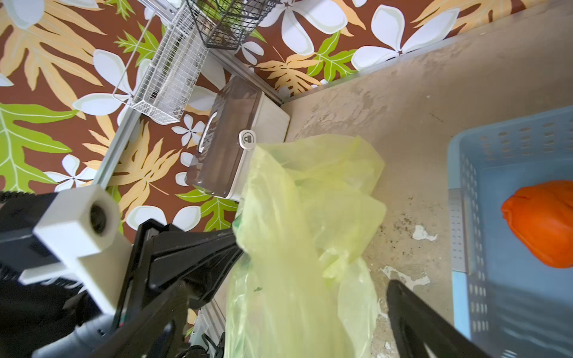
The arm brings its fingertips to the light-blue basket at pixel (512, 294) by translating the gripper 24.4 cm right, 11.3 cm down and 8.1 cm forward.
